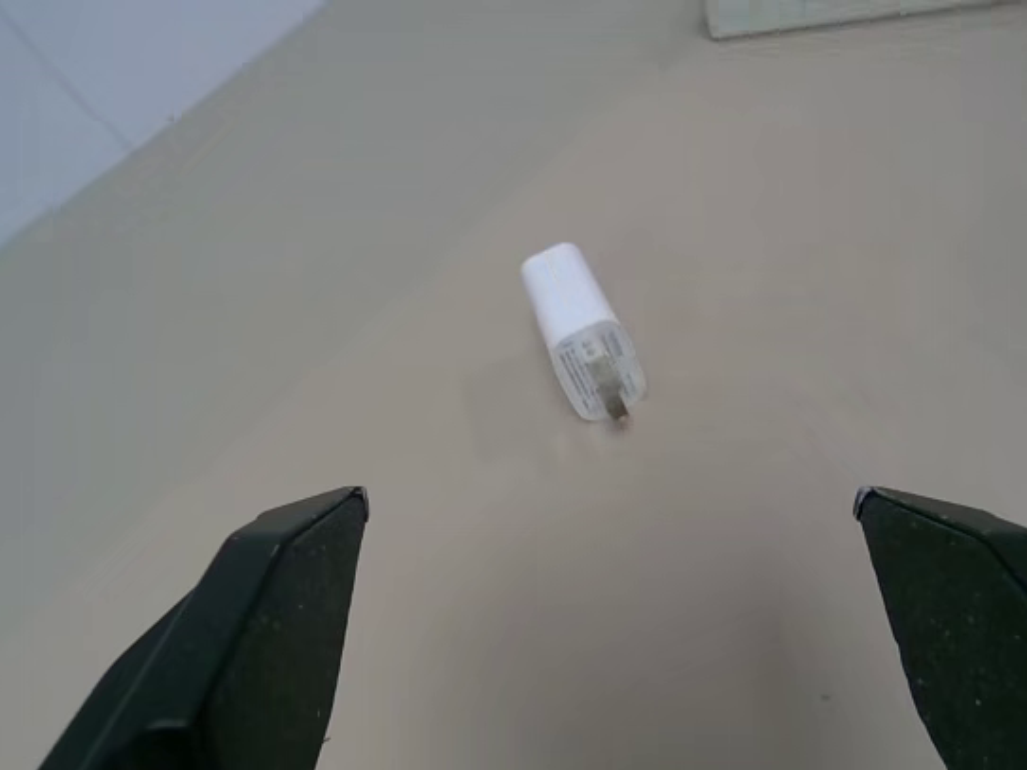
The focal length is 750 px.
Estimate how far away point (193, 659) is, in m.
0.06
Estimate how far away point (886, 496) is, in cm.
9.7
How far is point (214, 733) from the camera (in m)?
0.06
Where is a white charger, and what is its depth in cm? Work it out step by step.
Position in the image: (594, 358)
Endpoints: (549, 248), (617, 418)
Size in the image = sqrt((617 - 549)^2 + (418 - 248)^2) = 183 px
Actual size ≈ 5.5 cm
Depth = focal length * actual size / size in the image = 750 * 5.5 / 183 = 22.5 cm
